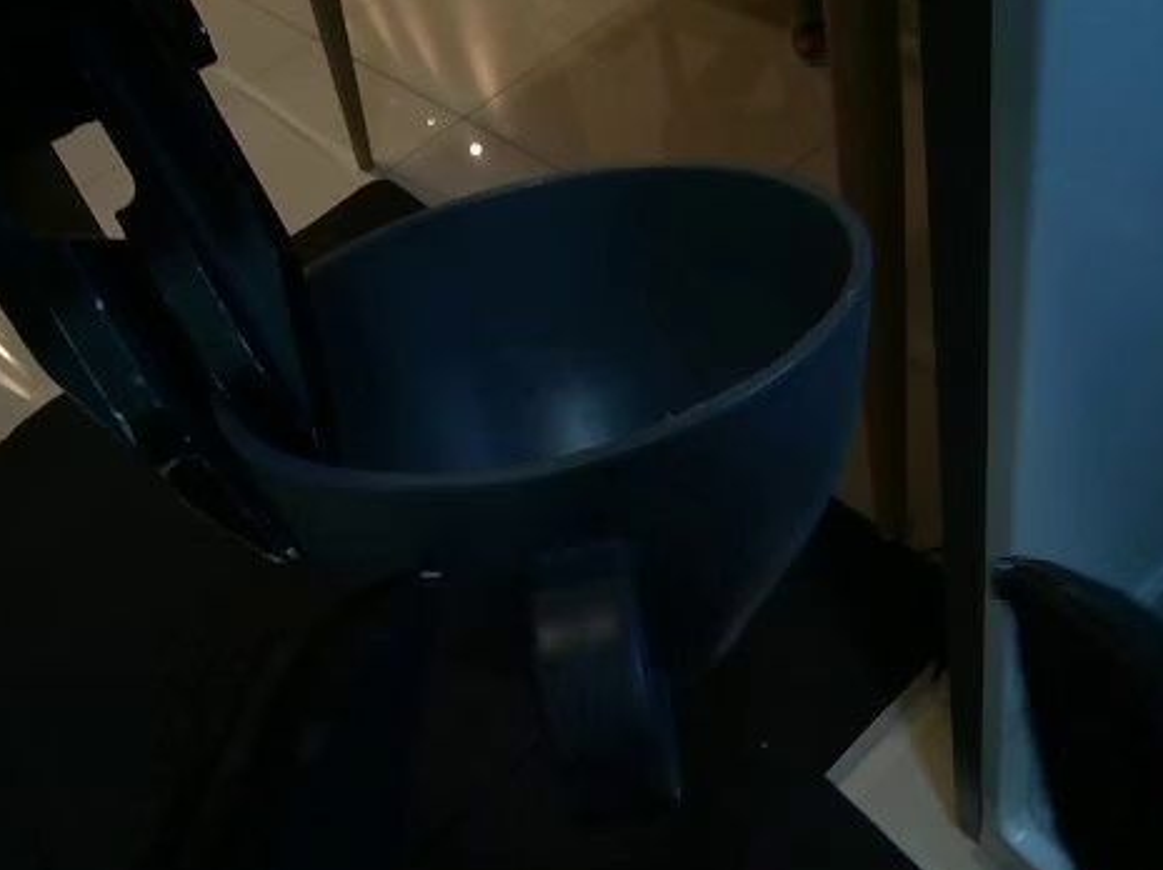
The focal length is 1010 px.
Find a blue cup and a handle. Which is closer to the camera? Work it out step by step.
Blue cup: at (584, 413), depth ≈ 19.2 cm
Handle: at (594, 663), depth ≈ 9.4 cm
Comparison: 9.4 < 19.2
Closer: handle
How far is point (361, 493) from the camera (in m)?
0.111
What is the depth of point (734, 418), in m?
0.112
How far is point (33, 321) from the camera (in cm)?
13.8
